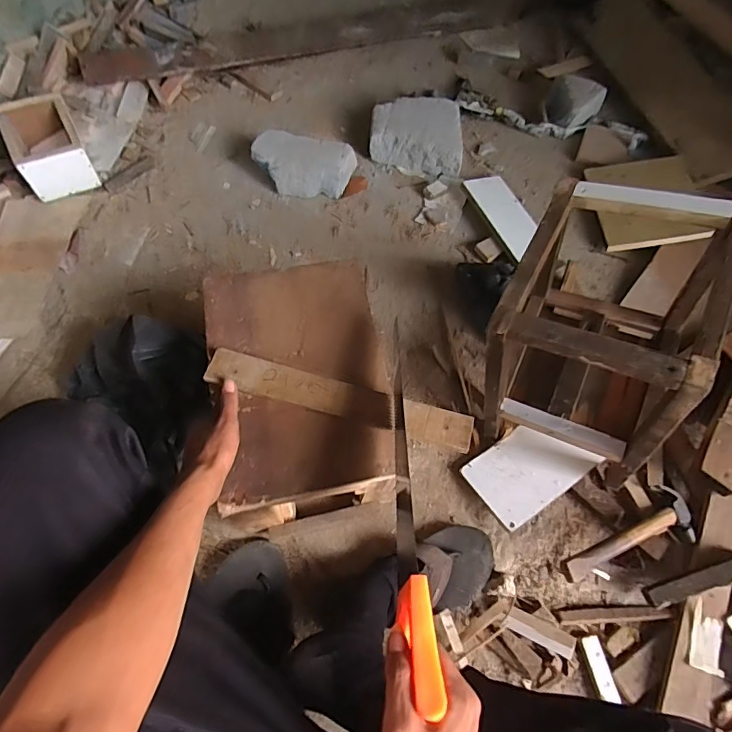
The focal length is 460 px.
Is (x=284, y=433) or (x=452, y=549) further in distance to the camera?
(x=452, y=549)

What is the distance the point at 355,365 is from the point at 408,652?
0.327 meters

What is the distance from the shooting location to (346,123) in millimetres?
1121

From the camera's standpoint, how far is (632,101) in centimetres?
110.8

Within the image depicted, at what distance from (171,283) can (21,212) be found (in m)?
0.369

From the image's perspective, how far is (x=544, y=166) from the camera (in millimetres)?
1061

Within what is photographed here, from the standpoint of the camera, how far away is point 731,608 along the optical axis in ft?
2.176

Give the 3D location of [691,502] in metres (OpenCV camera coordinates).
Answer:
(0.508, 0.213, 0.723)

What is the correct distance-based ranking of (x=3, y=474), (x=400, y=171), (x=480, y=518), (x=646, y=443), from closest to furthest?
(x=3, y=474), (x=646, y=443), (x=480, y=518), (x=400, y=171)

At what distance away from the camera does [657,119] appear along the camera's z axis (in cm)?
109.9

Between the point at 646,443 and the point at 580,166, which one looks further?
the point at 580,166

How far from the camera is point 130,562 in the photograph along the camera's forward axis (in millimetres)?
359

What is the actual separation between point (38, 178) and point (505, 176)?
97.4cm

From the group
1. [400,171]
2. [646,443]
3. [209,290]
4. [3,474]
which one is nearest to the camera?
[3,474]

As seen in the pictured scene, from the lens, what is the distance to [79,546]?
0.375 m

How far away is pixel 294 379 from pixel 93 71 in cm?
104.6

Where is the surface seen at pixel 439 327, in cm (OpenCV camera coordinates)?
(13.9, -7.2, 87.0)

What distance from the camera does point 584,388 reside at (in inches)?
26.94

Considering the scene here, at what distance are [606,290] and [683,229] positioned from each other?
0.597 feet

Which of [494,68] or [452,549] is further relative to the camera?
[494,68]

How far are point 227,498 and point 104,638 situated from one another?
0.727ft

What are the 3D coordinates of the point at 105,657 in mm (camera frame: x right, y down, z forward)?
(-167, 187, 297)

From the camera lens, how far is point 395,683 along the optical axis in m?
0.345
